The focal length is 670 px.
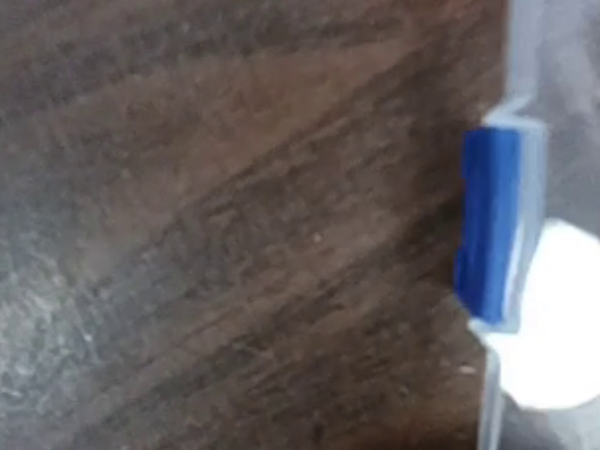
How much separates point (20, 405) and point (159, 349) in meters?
0.028

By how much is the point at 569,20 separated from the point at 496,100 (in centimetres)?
1.8

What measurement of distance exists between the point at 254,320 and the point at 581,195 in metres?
0.054

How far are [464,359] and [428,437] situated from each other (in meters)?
0.014

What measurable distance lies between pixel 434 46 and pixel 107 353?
0.231ft

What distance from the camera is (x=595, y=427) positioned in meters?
0.097

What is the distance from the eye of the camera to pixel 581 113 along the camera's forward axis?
9.7 cm

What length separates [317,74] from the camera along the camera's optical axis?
0.329 feet

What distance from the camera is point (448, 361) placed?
99 mm

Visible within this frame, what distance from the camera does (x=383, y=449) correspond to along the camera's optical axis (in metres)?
0.100

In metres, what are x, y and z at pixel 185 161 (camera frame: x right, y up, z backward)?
(-0.018, 0.010, -0.102)

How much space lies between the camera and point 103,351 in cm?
10.3

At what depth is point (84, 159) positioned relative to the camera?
103mm

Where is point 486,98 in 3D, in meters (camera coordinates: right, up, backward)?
(0.028, 0.020, -0.098)

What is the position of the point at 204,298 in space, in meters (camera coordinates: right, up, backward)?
(-0.015, -0.011, -0.102)

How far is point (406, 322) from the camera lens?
3.92 inches

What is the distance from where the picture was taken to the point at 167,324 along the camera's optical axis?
10.2 cm
